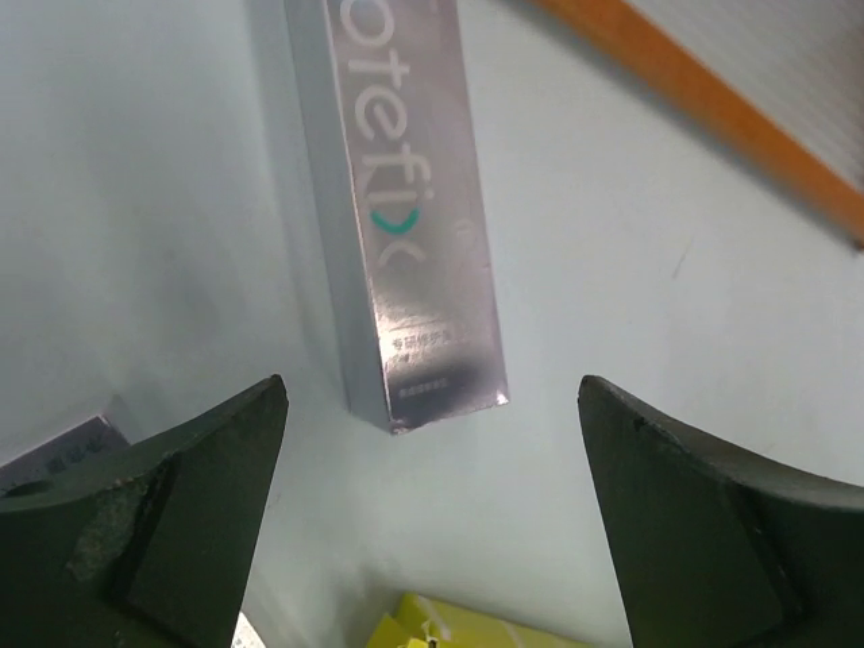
How close are the fingertips to the yellow carton at <424, 624>, distance-wise?
A) 5.2 centimeters
B) 8.7 centimeters
Answer: B) 8.7 centimeters
Looking at the gripper, is the silver toothpaste carton at <380, 61> off to its left or its right?
A) right
B) left
Answer: B) left
Along the approach direction, how far is the silver toothpaste carton at <380, 61> past the fingertips?
A) 21.8 centimeters
B) 8.1 centimeters
C) 13.3 centimeters
D) 4.9 centimeters
Answer: B) 8.1 centimeters
